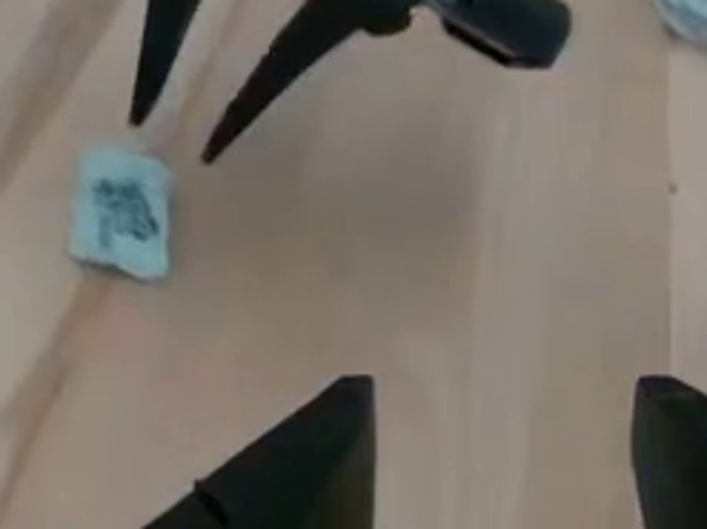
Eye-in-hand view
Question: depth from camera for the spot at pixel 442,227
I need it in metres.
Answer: 0.329

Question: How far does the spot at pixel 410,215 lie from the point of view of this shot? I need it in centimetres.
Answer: 33.0

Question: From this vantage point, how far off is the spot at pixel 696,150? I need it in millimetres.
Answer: 372

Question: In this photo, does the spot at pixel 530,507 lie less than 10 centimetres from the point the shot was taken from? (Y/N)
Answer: N.

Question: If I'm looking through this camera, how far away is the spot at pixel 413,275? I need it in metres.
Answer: 0.314

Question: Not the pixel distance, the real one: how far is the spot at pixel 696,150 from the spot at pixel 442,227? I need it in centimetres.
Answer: 12.3

